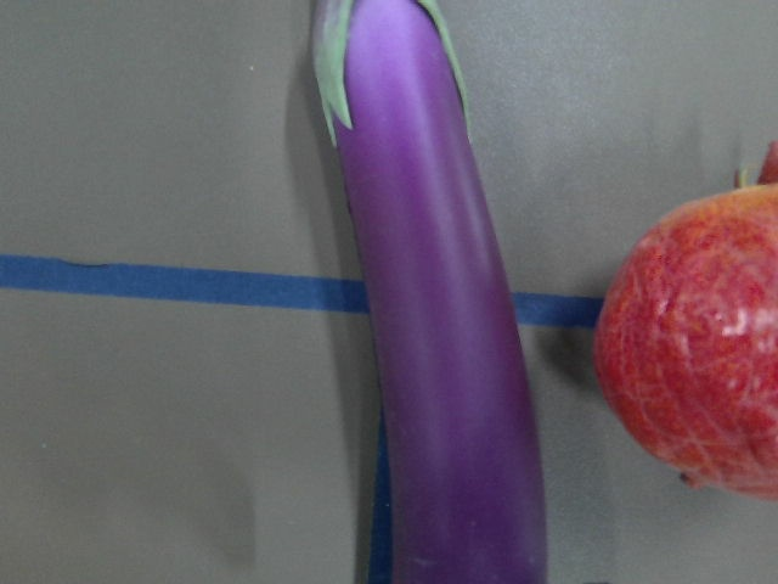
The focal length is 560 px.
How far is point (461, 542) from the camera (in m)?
0.14
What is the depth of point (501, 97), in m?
0.18
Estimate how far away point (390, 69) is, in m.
0.14
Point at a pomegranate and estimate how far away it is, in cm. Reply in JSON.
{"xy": [687, 325], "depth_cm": 12.4}
